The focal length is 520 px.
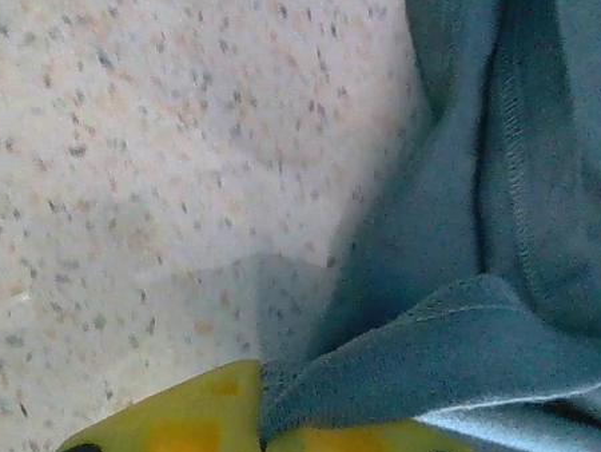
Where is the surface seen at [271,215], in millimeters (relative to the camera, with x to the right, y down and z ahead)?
(-9, -3, 152)

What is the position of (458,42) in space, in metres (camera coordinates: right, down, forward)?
(0.051, -0.059, 0.169)

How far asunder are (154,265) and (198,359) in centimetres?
2.9

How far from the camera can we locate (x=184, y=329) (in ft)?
0.47

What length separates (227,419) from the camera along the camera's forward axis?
0.07 meters

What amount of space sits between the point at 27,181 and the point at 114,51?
4.2 cm

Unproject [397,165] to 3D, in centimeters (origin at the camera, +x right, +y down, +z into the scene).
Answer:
(3.1, -1.9, 16.8)

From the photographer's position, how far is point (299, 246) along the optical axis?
0.15 meters

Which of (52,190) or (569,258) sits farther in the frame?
(569,258)

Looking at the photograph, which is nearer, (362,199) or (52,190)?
(52,190)

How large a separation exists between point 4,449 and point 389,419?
0.10 meters

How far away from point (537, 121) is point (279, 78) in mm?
84

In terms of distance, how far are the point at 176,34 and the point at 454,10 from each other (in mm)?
90

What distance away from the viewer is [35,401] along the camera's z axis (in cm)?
12.8

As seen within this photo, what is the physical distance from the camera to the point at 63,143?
0.430 feet

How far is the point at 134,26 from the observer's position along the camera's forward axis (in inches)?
5.44

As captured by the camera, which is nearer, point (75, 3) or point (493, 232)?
point (75, 3)

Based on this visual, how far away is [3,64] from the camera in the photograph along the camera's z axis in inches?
4.95

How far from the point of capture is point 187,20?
144 mm

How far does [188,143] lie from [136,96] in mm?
19

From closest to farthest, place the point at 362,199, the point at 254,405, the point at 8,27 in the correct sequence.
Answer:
1. the point at 254,405
2. the point at 8,27
3. the point at 362,199

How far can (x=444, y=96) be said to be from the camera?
171 millimetres

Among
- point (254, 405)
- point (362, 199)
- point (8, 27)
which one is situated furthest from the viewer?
point (362, 199)
